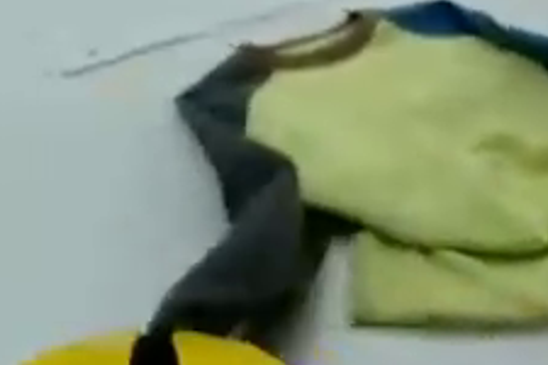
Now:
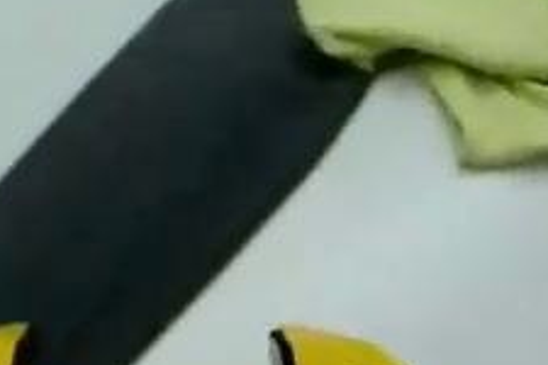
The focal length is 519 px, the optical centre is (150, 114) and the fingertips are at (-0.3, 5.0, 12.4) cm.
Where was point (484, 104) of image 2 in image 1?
[391, 267]
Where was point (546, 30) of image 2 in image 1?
[470, 198]
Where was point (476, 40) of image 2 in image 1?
[396, 207]
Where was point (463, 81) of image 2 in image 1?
[377, 242]
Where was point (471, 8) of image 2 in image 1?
[404, 168]
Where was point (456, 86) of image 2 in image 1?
[369, 246]
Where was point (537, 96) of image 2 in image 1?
[447, 263]
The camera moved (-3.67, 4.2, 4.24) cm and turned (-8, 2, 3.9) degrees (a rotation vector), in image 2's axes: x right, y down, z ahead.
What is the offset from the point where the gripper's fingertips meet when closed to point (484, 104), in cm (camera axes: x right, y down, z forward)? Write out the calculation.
Same point in image 1: (391, 267)
Lens distortion: too large to triangulate
Estimated depth ~ 20.7 cm
Right of the camera ~ 15.7 cm
Down from the camera ~ -0.5 cm
Offset = (right, down, depth) - fingertips = (15.7, -0.5, 20.7) - (-0.3, 5.0, 12.4) = (16.0, -5.5, 8.3) cm
Is that point where the fingertips would close? no
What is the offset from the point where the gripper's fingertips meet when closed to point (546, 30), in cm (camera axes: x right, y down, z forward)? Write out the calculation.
Same point in image 1: (470, 198)
Lens distortion: too large to triangulate
Estimated depth ~ 22.5 cm
Right of the camera ~ 22.3 cm
Down from the camera ~ -4.7 cm
Offset = (right, down, depth) - fingertips = (22.3, -4.7, 22.5) - (-0.3, 5.0, 12.4) = (22.6, -9.7, 10.1) cm
Is that point where the fingertips would close? no
